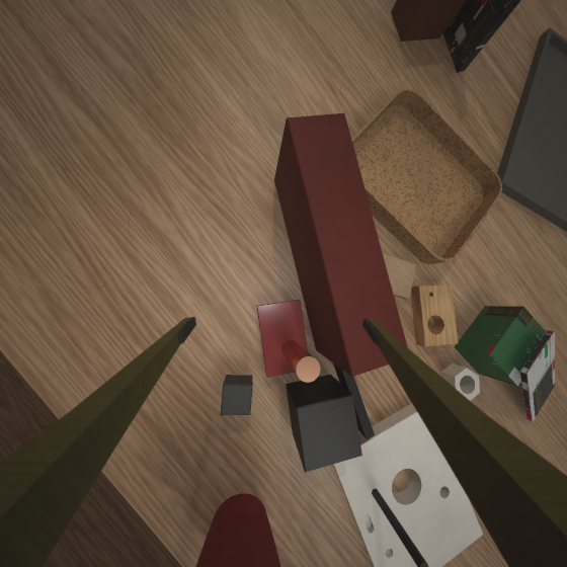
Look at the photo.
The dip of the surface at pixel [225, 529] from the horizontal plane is 80 deg.
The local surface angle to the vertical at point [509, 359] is 90 deg.
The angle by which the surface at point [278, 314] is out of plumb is 90 deg.
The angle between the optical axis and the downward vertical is 11 deg.
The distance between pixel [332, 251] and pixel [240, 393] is 6 in.
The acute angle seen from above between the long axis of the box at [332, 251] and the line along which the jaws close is 76 deg.
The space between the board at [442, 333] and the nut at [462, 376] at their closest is 1 in.
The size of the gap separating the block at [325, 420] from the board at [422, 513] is 1 in.
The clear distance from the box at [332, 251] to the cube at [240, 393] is 3 in.
